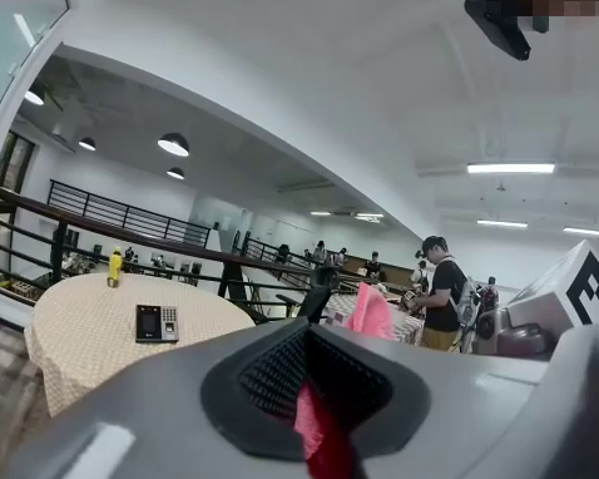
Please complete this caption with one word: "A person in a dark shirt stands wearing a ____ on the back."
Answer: Backpack
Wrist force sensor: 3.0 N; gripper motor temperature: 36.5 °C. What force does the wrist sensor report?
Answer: The wrist sensor reports a force of 3.0 N.
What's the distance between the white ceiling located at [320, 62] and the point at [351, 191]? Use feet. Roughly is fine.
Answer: About 6 feet.
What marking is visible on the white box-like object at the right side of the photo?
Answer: It bears a bold black marking made of thick, angular strokes.
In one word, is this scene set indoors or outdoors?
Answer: Indoors
